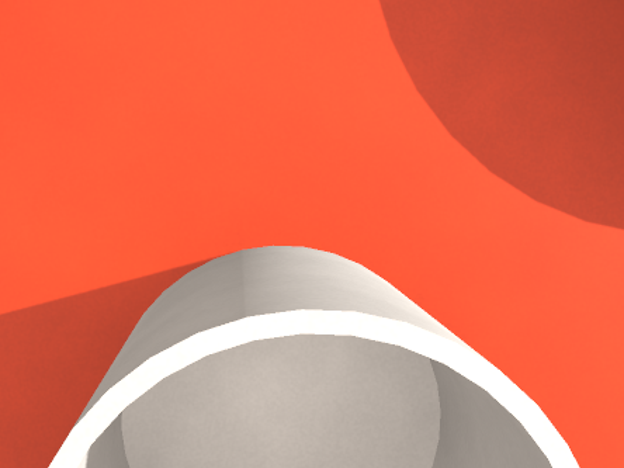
How far is the mug at (283, 467) to point (416, 21) in centimetres? Spell it out.
ten centimetres
How far is point (184, 54) to point (298, 156) in centimetres? Spell it out.
three centimetres
How far is point (603, 384) to point (294, 111) in centimetres? Spell it out.
nine centimetres
